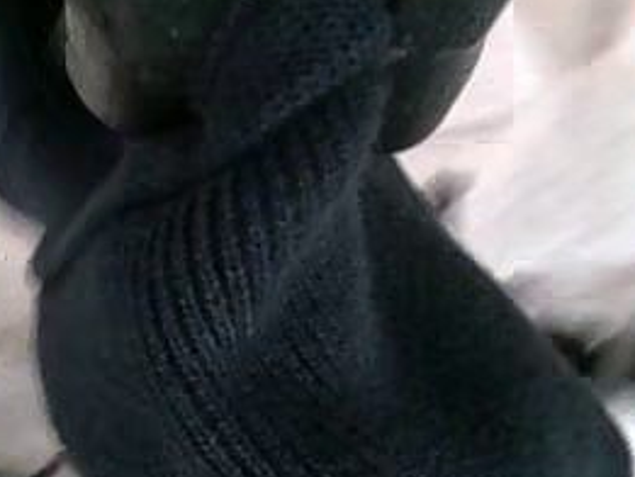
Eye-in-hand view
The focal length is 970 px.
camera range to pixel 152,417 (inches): 2.6
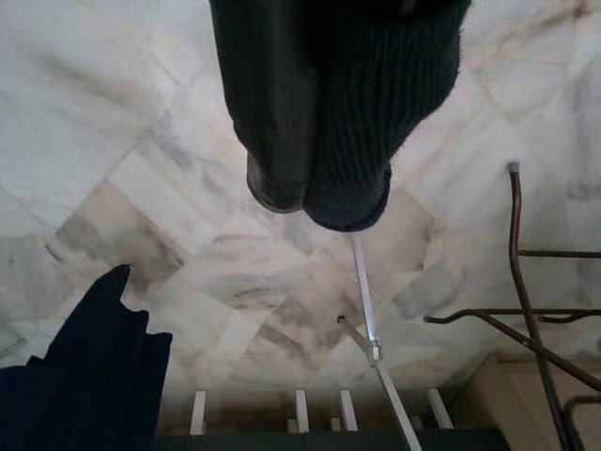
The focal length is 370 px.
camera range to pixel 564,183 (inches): 40.3
